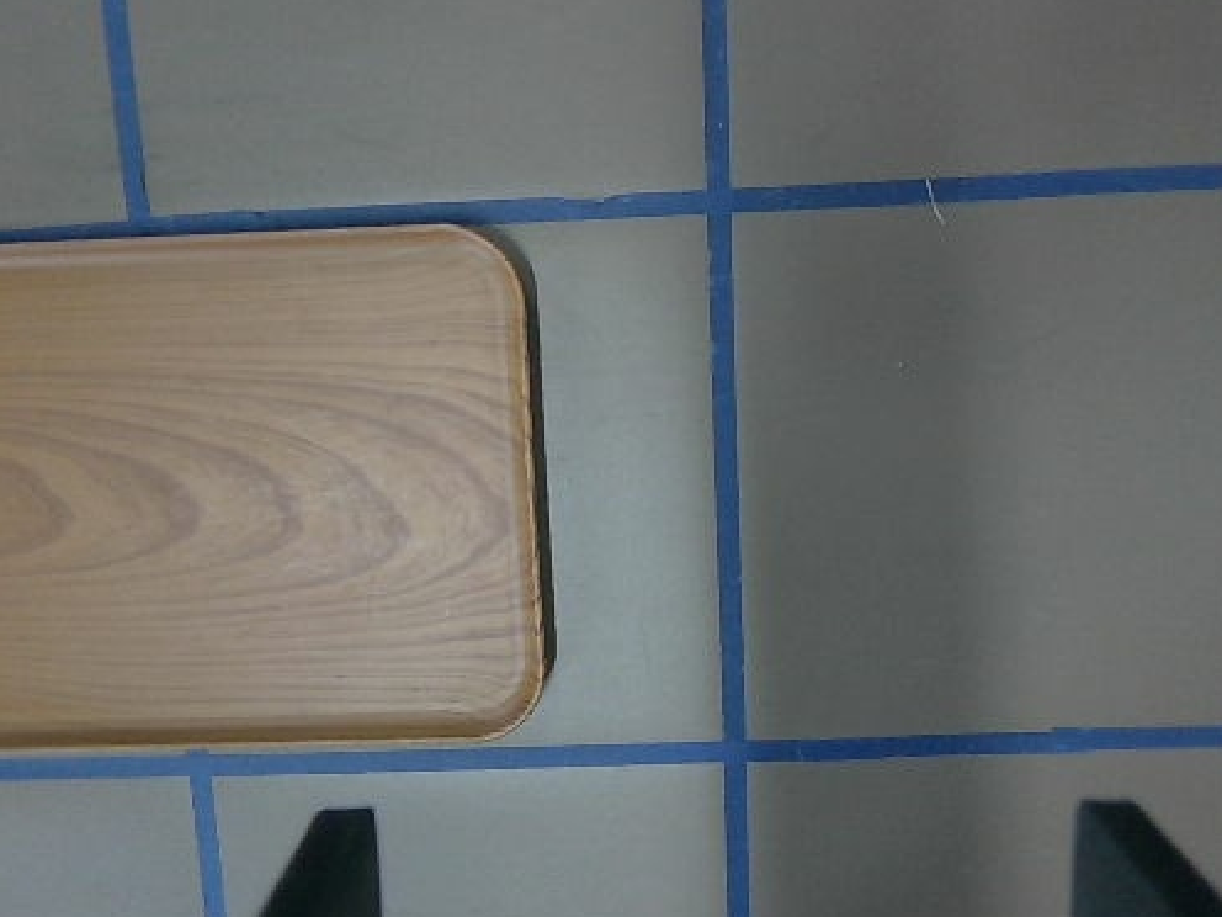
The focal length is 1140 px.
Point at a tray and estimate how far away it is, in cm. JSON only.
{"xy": [181, 481], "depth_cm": 49.8}
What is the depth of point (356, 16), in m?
0.465
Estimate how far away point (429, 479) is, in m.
0.493
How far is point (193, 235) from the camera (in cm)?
48.2
